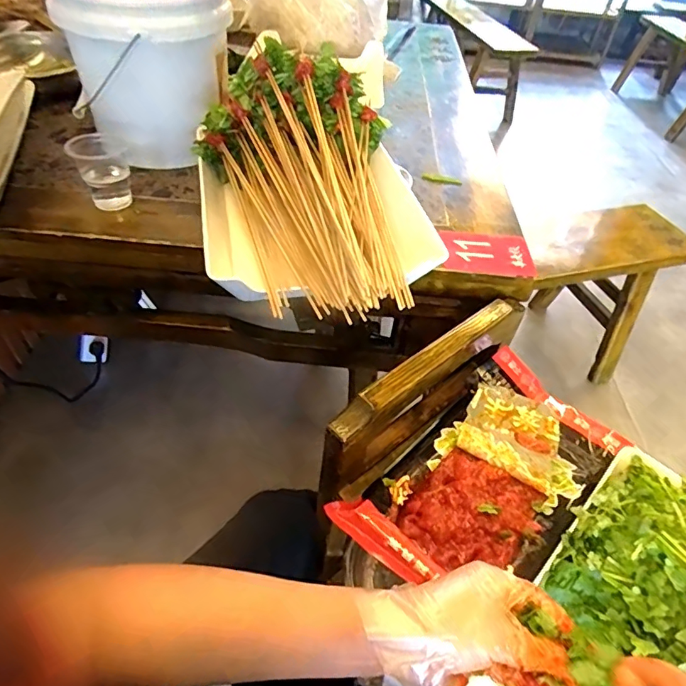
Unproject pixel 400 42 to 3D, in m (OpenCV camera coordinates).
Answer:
(0.147, -0.767, 1.262)

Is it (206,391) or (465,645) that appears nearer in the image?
(465,645)

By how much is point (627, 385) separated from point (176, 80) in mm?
1392

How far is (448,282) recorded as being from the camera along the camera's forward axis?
578mm

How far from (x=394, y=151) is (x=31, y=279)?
1.872 ft

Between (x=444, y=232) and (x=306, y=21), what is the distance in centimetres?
68.3

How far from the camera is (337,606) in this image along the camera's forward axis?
12.42 inches

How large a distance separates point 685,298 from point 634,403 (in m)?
0.641

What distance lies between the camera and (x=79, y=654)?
0.295 metres

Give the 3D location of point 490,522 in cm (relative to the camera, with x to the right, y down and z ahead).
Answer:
(13.9, 16.8, 46.3)

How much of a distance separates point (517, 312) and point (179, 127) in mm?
669

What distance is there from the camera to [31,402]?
144.0cm

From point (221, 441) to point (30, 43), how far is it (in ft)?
4.690

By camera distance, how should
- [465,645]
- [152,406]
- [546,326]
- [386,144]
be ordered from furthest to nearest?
1. [546,326]
2. [152,406]
3. [386,144]
4. [465,645]

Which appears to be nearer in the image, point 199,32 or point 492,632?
point 492,632

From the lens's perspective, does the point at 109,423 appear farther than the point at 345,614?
Yes

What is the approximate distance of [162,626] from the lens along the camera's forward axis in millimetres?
306

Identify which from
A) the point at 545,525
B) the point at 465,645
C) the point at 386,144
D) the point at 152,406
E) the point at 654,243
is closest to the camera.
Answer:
the point at 465,645

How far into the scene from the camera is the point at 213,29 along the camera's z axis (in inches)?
25.24

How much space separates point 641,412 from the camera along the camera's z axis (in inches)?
55.12

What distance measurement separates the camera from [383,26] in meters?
1.117

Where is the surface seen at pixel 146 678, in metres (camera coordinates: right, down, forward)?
(-0.125, 0.212, 0.313)

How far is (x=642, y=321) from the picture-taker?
160.4cm
